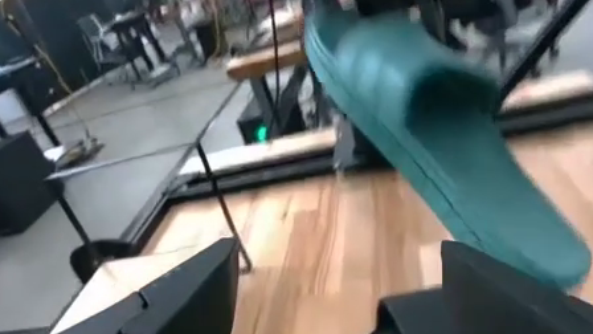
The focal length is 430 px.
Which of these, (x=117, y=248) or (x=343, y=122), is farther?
(x=343, y=122)

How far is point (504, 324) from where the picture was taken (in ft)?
0.24

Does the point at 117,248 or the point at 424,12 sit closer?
the point at 424,12

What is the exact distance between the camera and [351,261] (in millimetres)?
508

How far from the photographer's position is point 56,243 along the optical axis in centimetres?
291.9

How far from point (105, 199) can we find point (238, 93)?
1924mm

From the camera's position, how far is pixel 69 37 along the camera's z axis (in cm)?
490.9

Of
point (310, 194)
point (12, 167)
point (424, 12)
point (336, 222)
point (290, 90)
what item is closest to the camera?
point (424, 12)

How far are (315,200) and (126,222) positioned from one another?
2494 millimetres

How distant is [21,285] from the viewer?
255.8 cm

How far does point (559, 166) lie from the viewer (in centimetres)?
53.9

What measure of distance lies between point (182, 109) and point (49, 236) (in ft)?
7.17

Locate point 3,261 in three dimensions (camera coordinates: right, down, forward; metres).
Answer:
(-1.986, 0.643, 2.905)

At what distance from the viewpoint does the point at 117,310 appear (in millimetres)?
68

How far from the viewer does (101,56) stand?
17.740 feet

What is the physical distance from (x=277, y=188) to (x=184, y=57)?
568.9cm

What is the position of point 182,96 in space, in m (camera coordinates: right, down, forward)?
(-1.381, -0.852, 5.264)

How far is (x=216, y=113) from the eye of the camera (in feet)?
14.18

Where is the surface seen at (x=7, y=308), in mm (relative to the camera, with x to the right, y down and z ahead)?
(-1616, 789, 2382)

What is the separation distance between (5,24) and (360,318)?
15.734 feet

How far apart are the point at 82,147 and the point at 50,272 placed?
2.16 m

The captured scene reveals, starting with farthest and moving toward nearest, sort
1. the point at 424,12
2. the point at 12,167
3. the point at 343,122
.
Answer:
the point at 12,167 → the point at 343,122 → the point at 424,12

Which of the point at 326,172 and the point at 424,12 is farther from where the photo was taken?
the point at 326,172
